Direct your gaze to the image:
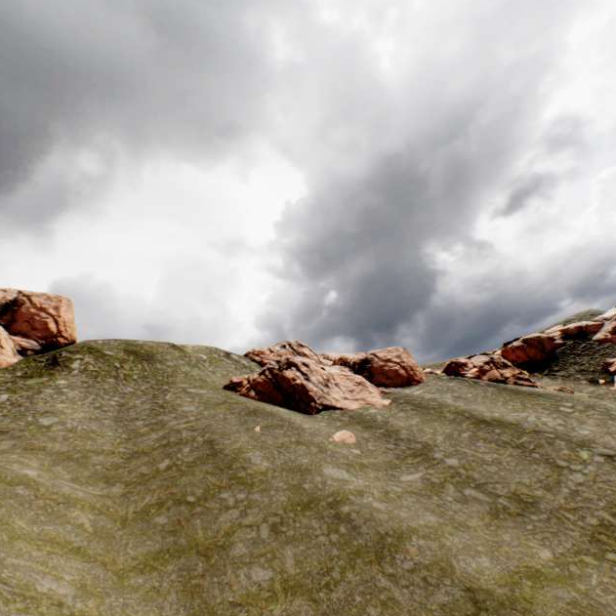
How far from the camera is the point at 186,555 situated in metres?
12.9

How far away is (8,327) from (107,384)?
57.4 ft

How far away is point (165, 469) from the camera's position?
19152mm

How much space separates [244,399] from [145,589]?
20.6 meters

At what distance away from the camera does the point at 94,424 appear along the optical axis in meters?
24.6

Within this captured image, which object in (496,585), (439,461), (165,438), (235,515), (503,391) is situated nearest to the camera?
(496,585)

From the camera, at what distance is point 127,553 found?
1284 cm

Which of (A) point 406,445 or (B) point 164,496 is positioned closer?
(B) point 164,496

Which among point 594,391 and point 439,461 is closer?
point 439,461

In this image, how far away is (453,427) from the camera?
26366mm

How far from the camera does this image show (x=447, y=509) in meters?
17.0

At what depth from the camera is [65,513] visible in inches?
539

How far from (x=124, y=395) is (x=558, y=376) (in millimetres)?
56291

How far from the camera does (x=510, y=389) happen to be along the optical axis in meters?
33.3

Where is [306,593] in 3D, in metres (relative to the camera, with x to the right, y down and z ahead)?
(-0.07, 10.52, 11.46)

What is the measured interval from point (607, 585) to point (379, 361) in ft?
99.6

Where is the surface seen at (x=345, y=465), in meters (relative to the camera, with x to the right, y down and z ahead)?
(2.43, 10.36, 20.43)

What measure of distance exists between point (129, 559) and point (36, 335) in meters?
39.7

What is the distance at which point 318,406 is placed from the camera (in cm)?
3217

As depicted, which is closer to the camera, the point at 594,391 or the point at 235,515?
the point at 235,515

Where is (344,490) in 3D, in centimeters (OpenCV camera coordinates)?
(196, 996, 1691)

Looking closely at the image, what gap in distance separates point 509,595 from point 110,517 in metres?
17.1

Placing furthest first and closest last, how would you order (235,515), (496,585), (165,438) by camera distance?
1. (165,438)
2. (235,515)
3. (496,585)
